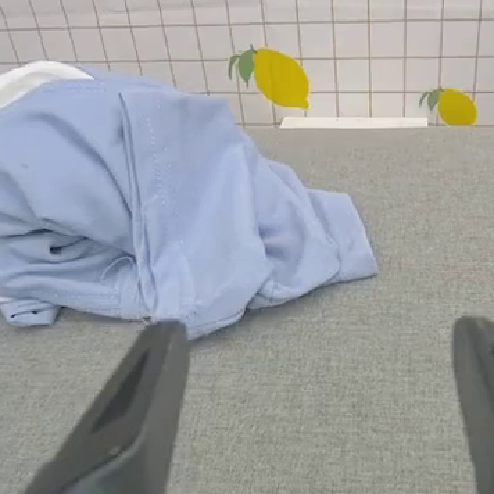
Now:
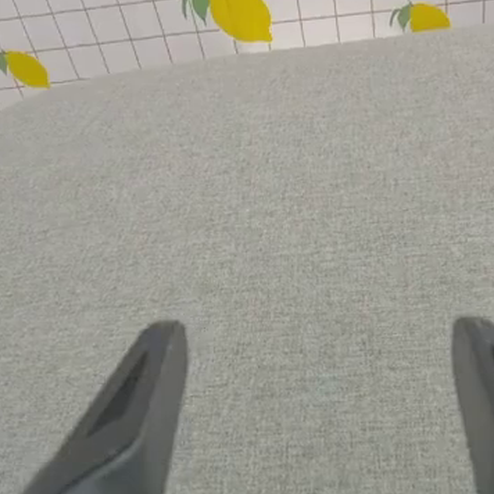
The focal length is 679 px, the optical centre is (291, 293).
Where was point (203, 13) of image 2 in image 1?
[247, 76]
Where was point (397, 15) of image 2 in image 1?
[427, 97]
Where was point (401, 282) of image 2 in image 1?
[392, 356]
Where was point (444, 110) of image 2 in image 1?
[450, 205]
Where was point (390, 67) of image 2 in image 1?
[408, 159]
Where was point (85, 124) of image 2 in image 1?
hidden
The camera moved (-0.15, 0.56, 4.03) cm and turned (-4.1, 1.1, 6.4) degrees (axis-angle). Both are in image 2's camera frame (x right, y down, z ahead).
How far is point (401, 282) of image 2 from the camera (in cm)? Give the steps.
Same point in image 1: (392, 356)
Lens distortion: small
Corrected for the turn = (392, 356) rotated by (4.1, -1.1, -6.4) degrees = (382, 296)
Shift in x = 382 − 401 = -19 px
Pixels from centre = 382 − 291 = 91 px
Depth = (focal length × move right − pixels from centre × move ahead) / shift = (679 × (-0.15) − 91 × 4.03) / (-19) = (-101.85 − 366.73) / (-19) = -468.58 / (-19) = 24.7 cm
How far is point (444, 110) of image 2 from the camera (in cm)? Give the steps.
Same point in image 1: (450, 205)
Lens distortion: small
Corrected for the turn = (450, 205) rotated by (4.1, -1.1, -6.4) degrees = (425, 139)
Shift in y = 139 − 110 = 29 px
Pixels from centre = 139 − 293 = -154 px
Depth = (focal length × move down − pixels from centre × move ahead) / shift = (679 × 0.56 − (-154) × 4.03) / 29 = (380.24 − (-620.62)) / 29 = 1000.86 / 29 = 34.5 cm
